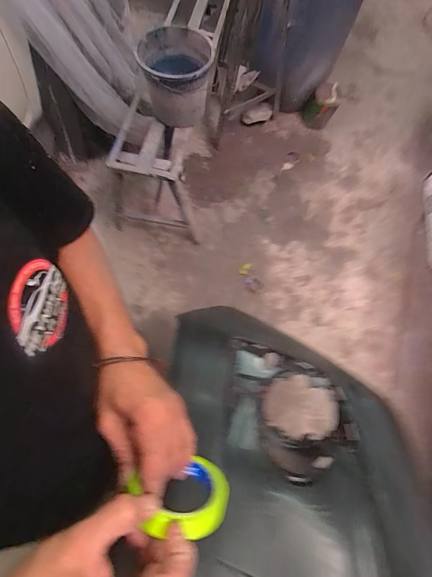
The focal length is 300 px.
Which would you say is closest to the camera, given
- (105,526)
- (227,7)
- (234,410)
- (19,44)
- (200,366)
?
(105,526)

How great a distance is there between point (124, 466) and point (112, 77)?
1361 mm

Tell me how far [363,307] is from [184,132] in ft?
4.136

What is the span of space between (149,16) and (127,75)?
868 millimetres

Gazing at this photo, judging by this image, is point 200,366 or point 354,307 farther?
point 354,307

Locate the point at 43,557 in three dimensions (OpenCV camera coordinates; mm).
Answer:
(-128, 200, 223)

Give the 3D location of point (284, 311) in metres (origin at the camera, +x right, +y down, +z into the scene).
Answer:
(0.337, 0.116, 1.473)

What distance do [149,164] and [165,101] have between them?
20.9 cm

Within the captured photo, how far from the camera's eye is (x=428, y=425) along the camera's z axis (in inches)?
55.84

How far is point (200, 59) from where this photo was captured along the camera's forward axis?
1018 mm

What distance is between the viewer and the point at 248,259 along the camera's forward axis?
1.578 metres

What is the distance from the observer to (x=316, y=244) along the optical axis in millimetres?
1588

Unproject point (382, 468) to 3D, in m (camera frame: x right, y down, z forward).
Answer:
(0.248, 0.269, 0.445)

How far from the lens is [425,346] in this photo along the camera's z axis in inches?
61.30

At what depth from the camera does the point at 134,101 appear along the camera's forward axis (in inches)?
51.58

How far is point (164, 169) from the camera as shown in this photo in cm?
107.6

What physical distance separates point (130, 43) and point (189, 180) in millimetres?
642

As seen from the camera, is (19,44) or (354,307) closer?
(19,44)

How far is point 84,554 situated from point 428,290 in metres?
1.782

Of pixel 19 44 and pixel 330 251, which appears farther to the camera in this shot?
pixel 330 251

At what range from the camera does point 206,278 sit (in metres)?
1.532

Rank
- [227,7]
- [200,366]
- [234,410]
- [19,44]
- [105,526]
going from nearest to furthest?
[105,526] → [234,410] → [200,366] → [19,44] → [227,7]

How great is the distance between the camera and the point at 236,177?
1.713m
